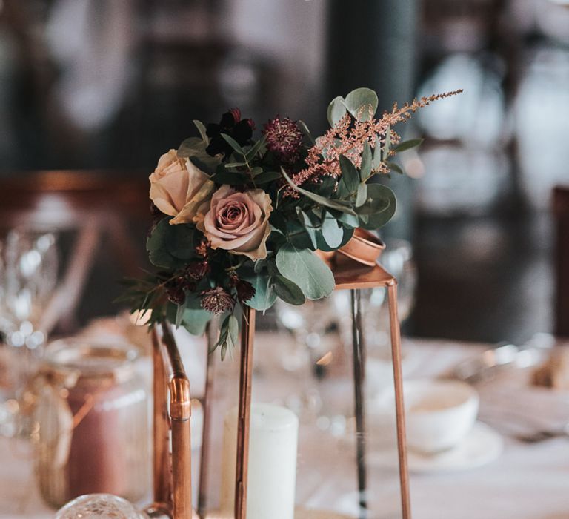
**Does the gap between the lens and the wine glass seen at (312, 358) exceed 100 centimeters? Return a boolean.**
True

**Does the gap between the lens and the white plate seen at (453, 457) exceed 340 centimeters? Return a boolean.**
False

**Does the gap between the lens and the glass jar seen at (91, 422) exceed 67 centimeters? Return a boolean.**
True

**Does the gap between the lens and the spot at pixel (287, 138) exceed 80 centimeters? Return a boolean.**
True

